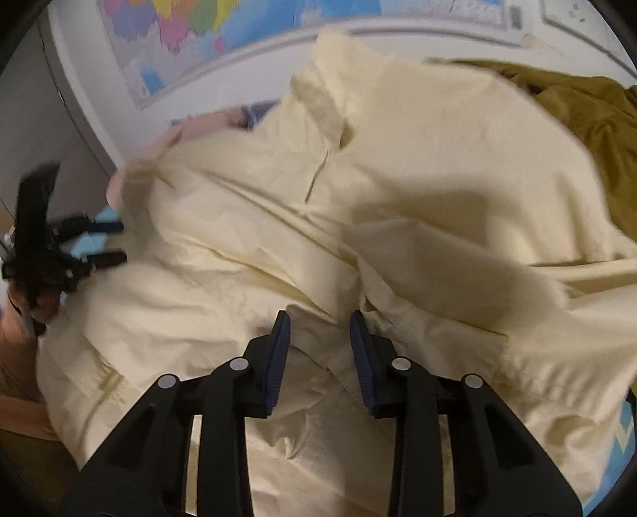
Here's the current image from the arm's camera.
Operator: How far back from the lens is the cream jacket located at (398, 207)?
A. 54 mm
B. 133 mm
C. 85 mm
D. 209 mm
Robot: B
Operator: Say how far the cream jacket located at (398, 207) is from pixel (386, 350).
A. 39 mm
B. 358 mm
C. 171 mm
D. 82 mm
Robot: D
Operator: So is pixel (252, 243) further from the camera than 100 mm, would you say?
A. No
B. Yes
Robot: B
